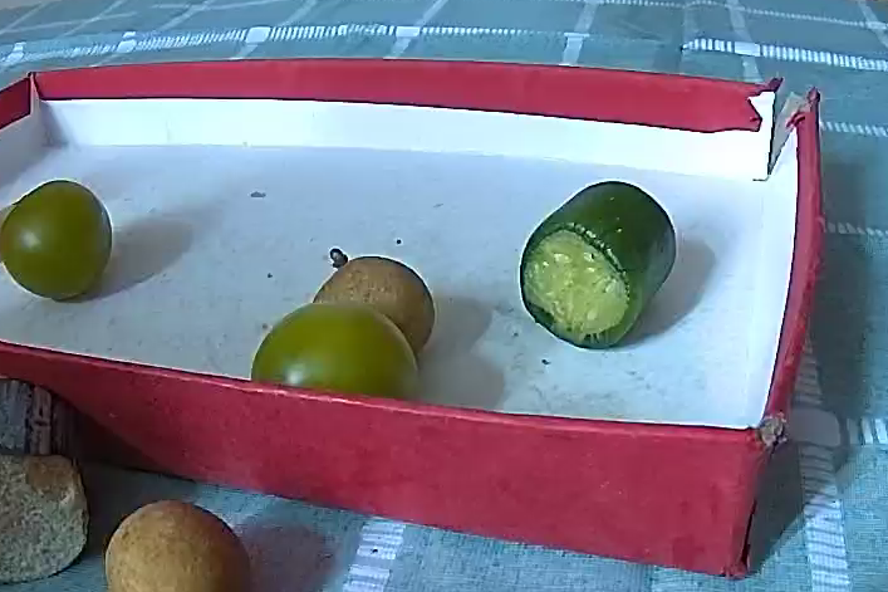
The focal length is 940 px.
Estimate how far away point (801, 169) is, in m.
0.25
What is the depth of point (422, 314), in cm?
21.8
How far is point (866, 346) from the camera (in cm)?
23.3
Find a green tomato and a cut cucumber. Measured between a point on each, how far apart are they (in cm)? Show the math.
Green tomato: pixel (53, 229), depth ≈ 24.0 cm
Cut cucumber: pixel (603, 252), depth ≈ 21.7 cm
Difference across the image ≈ 15.2 cm
Depth difference = 24.0 − 21.7 = 2.3 cm
Total distance = √(difference across the image² + depth difference²) = √(15.2² + 2.3²) = 15.4 cm
